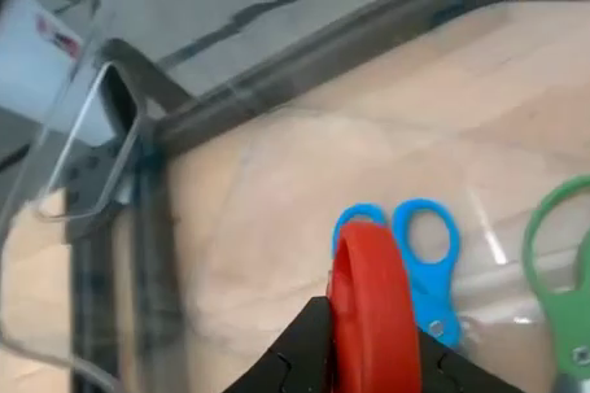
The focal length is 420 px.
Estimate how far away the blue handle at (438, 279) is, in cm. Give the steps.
Physical size ≈ 6.7 cm
Endpoints: (417, 199), (456, 346)
Apparent size = √((456 − 417)² + (346 − 199)²) = 152 px
Depth = focal length × physical size ÷ apparent size = 420 × 6.7 ÷ 152 = 18.5 cm
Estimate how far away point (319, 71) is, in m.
0.245
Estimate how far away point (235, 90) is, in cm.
25.7
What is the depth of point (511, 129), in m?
0.190
